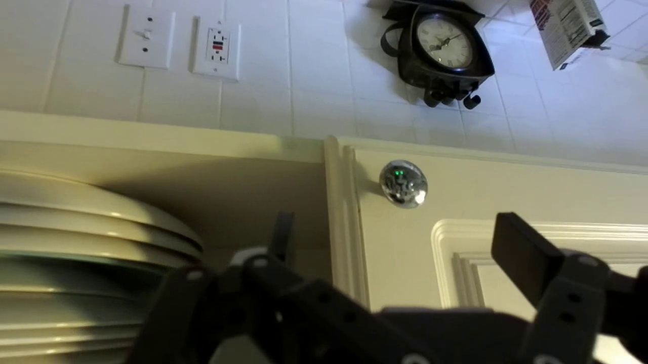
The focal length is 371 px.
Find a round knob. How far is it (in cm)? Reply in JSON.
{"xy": [403, 183], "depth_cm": 21.7}
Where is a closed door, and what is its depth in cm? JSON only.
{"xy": [399, 273], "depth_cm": 21.0}
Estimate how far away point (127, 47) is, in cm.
55.2
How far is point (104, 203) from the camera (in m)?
0.233
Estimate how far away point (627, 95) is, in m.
0.898
